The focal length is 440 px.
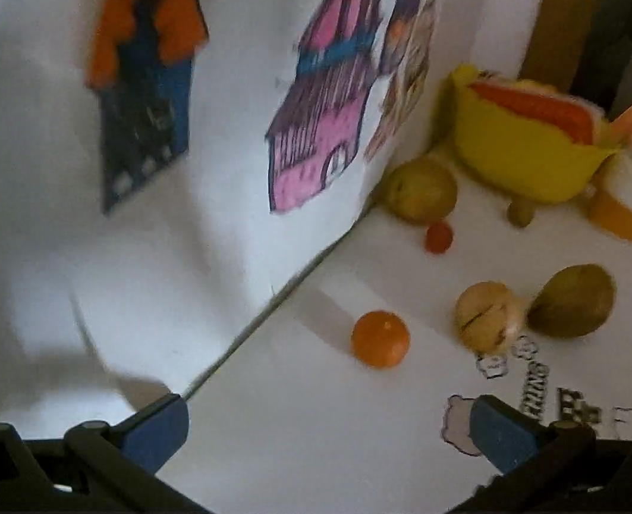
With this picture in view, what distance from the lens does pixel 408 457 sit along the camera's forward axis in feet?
0.656

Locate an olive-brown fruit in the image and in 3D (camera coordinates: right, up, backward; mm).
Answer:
(571, 301), at (176, -28, -266)

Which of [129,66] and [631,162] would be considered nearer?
[129,66]

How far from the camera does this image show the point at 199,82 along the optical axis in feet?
0.413

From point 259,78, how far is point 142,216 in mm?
63

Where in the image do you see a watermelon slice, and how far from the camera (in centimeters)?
[533, 107], 40.9 centimeters

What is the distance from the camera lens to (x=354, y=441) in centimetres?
20.4

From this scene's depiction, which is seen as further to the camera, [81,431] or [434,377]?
[434,377]

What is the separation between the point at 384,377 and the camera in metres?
0.238

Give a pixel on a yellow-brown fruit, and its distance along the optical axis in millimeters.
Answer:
(421, 191), 345 millimeters

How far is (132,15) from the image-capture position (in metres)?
0.093

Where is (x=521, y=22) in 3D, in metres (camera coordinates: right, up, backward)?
(0.272, 0.323, -0.488)

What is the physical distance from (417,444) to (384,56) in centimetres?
20.1

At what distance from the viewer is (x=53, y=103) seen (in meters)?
0.087

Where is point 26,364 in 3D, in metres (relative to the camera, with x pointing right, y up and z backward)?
(-0.087, -0.030, -0.108)

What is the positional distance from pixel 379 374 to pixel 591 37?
73.7 cm

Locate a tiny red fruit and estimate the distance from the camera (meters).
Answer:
(439, 237), 0.334 meters

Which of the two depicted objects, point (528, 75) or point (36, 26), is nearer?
point (36, 26)

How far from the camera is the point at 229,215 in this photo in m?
0.170

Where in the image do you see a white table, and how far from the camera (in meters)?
(325, 414), 0.214 meters

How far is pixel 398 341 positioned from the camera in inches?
9.24

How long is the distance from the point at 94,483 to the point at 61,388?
0.068 meters

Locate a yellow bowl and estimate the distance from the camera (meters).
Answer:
(521, 157), 0.393 meters
